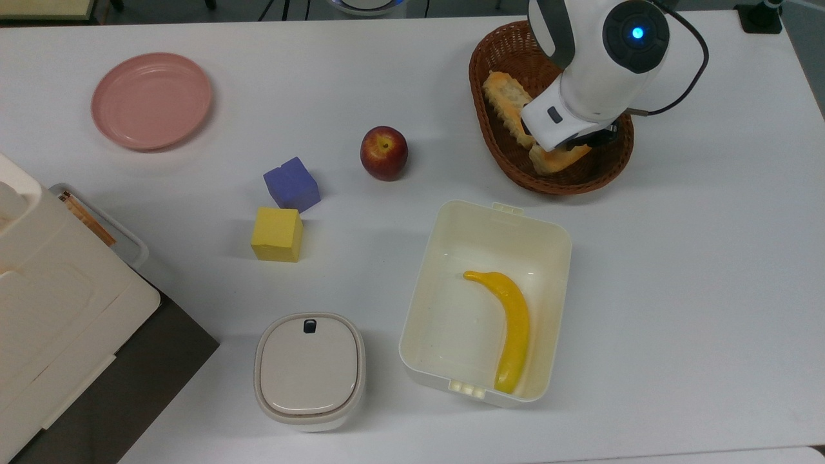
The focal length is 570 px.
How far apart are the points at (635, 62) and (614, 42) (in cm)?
2.9
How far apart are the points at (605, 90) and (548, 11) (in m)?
0.107
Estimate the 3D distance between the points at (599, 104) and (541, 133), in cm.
8.8
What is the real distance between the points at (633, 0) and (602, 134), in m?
0.278
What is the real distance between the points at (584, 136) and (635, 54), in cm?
21.7
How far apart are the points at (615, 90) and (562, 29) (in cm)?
8.8
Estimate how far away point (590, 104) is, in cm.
66.2
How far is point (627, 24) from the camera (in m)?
0.567
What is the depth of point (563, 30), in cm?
62.0
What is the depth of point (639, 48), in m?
0.568
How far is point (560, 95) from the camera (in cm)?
70.6
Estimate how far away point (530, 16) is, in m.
0.677
